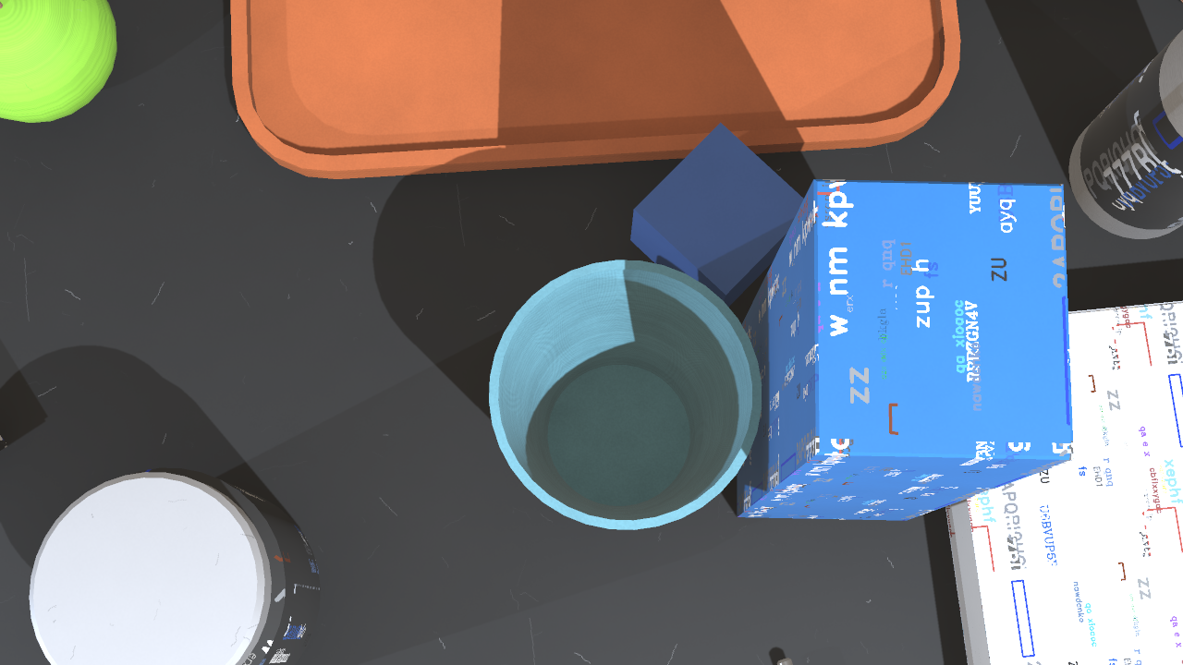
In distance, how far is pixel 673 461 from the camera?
1.975 feet

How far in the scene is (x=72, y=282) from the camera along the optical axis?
61.9cm

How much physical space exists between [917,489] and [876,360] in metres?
0.092

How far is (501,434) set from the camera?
1.630ft

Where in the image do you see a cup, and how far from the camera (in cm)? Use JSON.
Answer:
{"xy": [625, 394], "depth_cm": 60.7}

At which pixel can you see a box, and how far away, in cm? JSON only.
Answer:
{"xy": [909, 349], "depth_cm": 39.8}

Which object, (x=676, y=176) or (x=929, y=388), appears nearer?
(x=929, y=388)

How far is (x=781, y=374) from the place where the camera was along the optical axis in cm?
46.9

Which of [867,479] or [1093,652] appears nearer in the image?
[867,479]

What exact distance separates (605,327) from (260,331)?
5.67 inches

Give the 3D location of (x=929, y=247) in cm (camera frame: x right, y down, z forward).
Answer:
(8.6, -2.2, 40.4)

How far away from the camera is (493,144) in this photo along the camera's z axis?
0.627 meters

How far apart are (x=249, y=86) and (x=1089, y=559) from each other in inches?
14.37

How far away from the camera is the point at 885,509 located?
55.2cm

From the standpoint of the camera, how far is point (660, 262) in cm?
61.3

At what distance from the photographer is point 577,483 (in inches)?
23.63

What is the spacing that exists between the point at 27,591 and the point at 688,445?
0.256 meters

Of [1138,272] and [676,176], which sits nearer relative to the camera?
[676,176]

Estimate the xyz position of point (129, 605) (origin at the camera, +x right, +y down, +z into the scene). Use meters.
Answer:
(-0.147, 0.087, 0.501)
